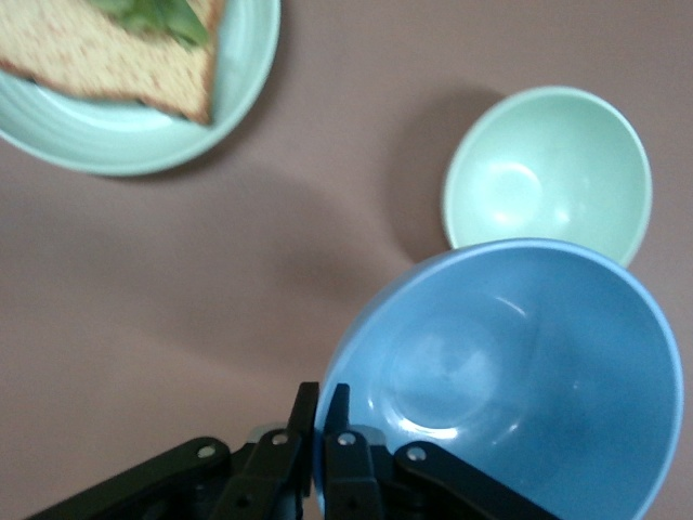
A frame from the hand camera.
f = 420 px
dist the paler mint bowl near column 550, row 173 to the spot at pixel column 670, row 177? Measured point to point, the paler mint bowl near column 550, row 173 and the spot at pixel column 670, row 177 are 0.111 m apart.
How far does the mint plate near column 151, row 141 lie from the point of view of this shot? The estimated depth of the mint plate near column 151, row 141 from the camera is 0.265 m.
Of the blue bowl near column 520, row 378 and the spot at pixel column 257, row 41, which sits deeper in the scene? Of the two, the blue bowl near column 520, row 378 and the spot at pixel column 257, row 41, the farther is the spot at pixel column 257, row 41.
